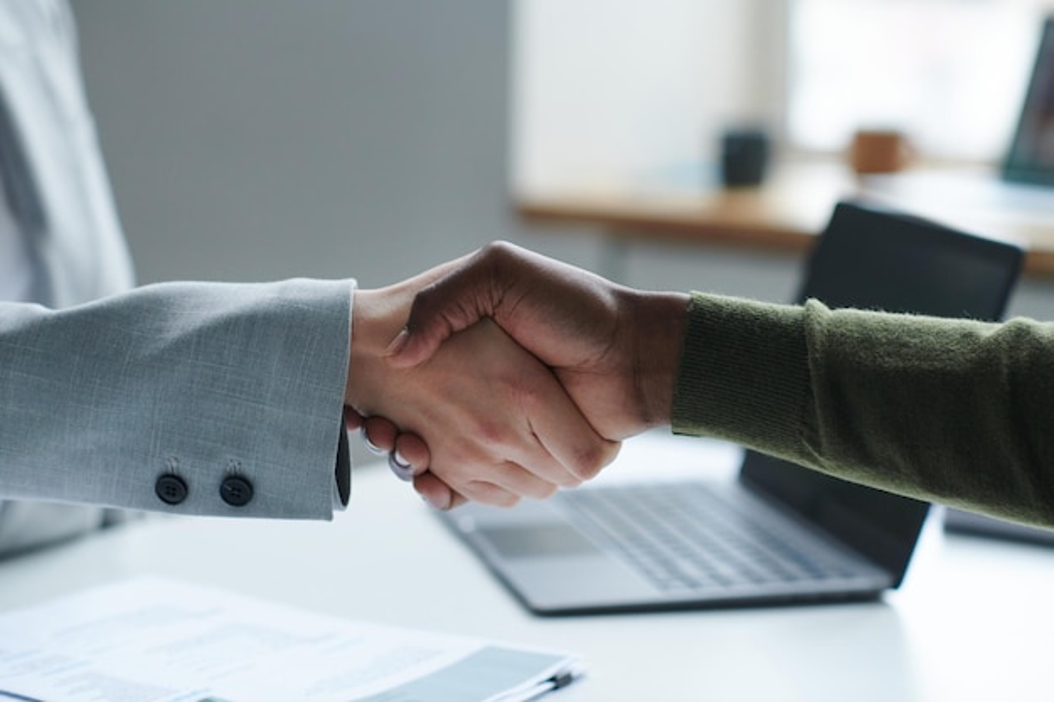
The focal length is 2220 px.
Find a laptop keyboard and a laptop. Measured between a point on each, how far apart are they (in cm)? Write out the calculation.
Laptop keyboard: at (699, 536), depth ≈ 144.2 cm
Laptop: at (766, 495), depth ≈ 152.4 cm
Difference in the image plane ≈ 5.7 cm
Depth difference = 152.4 - 144.2 = 8.2 cm
Straight-line distance = sqrt(difference in the image plane^2 + depth difference^2) = sqrt(5.7^2 + 8.2^2) = 10.0 cm
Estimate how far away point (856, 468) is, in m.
1.240
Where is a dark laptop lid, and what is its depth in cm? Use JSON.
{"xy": [886, 283], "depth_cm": 143.2}
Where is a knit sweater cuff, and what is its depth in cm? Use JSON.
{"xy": [741, 372], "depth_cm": 125.4}
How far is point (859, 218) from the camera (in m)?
1.484
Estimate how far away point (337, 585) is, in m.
1.360
